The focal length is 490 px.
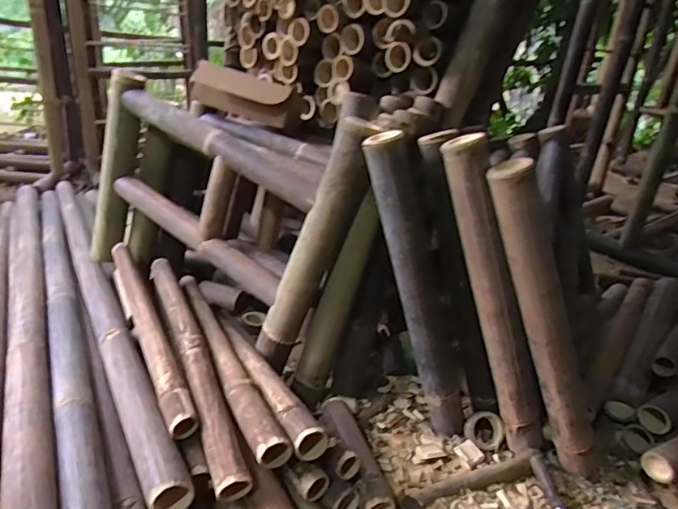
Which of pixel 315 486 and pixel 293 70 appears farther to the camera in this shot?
pixel 293 70

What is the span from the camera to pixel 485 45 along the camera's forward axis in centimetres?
122.2

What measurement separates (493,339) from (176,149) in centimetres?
90.7

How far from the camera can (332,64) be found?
138.1 centimetres

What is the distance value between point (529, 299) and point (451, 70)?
0.722 meters

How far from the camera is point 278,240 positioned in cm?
117.4

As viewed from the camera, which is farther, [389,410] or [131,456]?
[389,410]

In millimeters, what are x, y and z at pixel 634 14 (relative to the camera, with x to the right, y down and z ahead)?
(1075, -872, 1775)

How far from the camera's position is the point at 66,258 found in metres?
1.331

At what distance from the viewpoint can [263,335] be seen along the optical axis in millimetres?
1001

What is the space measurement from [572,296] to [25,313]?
46.07 inches

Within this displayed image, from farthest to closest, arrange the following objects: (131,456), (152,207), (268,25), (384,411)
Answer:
(268,25) > (152,207) > (384,411) > (131,456)

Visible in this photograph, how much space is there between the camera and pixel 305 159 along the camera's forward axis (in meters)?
1.142

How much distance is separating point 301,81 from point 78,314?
0.925 metres

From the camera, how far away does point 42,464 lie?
0.675 metres

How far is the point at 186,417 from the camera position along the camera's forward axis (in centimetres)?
76.7

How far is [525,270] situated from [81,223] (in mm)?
1351

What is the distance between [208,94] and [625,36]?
1579 mm

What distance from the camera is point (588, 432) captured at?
2.944 feet

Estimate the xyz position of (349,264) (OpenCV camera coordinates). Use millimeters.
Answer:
(21, 20, 956)

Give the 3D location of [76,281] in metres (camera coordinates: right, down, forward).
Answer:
(-0.656, 0.068, 1.221)

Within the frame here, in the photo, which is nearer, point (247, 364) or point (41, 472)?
point (41, 472)

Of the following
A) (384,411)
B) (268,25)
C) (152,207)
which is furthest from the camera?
(268,25)
